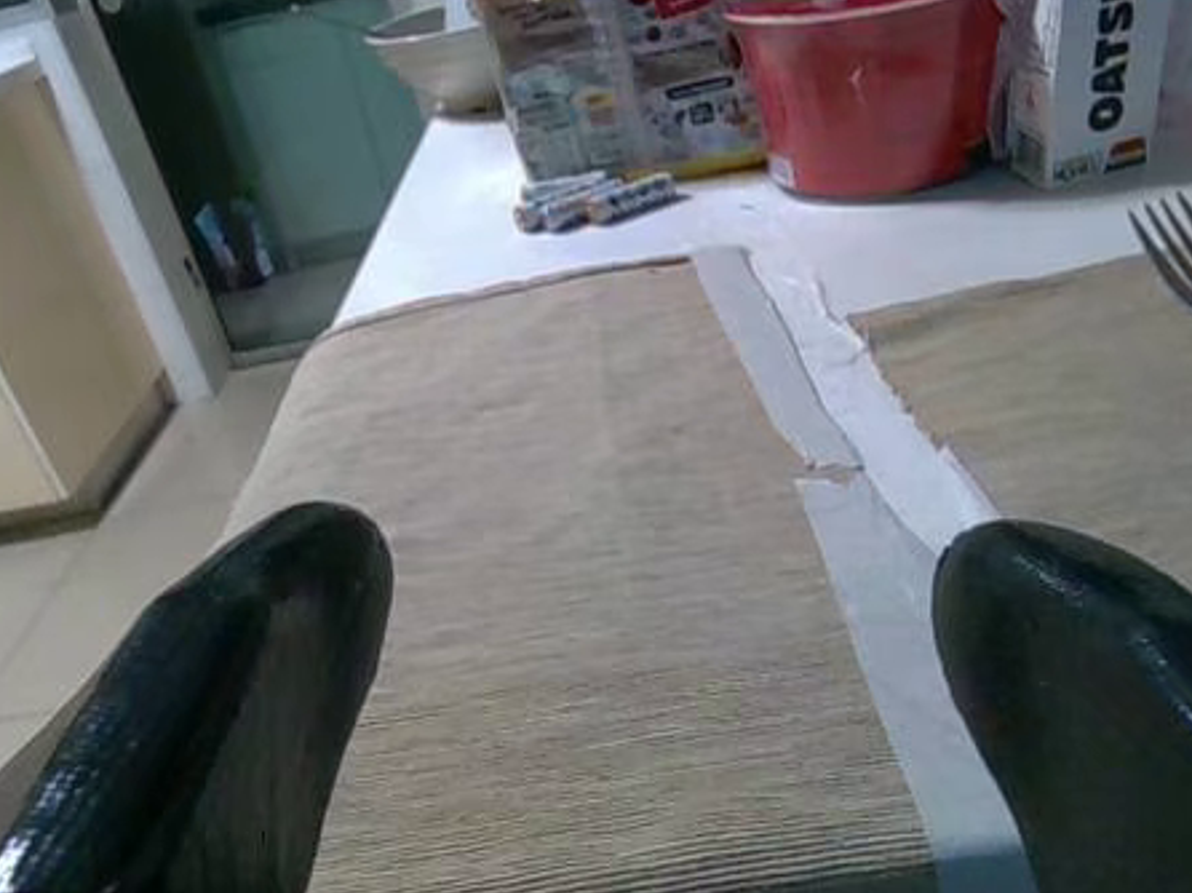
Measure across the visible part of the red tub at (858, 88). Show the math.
True span ≈ 9.9 cm
Edge pixels: (756, 98), (991, 77)
Span in pixels = √((991 - 756)² + (98 - 77)²) = 236 px
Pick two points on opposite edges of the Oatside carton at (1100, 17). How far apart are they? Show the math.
True span ≈ 5.3 cm
Edge pixels: (1030, 11), (1169, 24)
Span in pixels = √((1169 - 1030)² + (24 - 11)²) = 140 px
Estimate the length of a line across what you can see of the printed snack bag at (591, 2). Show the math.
True span ≈ 12.3 cm
Edge pixels: (477, 5), (723, 0)
Span in pixels = √((723 - 477)² + (5 - 0)²) = 246 px
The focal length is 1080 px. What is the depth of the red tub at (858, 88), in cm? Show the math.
Depth = focal length × true span / span in pixels = 1080 × 9.9 / 236 = 45.3 cm
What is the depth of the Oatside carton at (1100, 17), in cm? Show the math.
Depth = focal length × true span / span in pixels = 1080 × 5.3 / 140 = 40.9 cm
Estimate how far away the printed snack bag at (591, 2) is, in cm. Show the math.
Depth = focal length × true span / span in pixels = 1080 × 12.3 / 246 = 54.0 cm
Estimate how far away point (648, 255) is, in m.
0.48
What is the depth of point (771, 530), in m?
0.28
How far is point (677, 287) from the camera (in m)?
0.44
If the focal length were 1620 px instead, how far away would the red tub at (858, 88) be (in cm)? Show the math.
Depth = focal length × true span / span in pixels = 1620 × 9.9 / 236 = 68.0 cm
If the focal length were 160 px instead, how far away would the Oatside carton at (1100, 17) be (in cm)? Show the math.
Depth = focal length × true span / span in pixels = 160 × 5.3 / 140 = 6.1 cm
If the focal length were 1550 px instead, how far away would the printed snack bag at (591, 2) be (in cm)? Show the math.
Depth = focal length × true span / span in pixels = 1550 × 12.3 / 246 = 77.5 cm
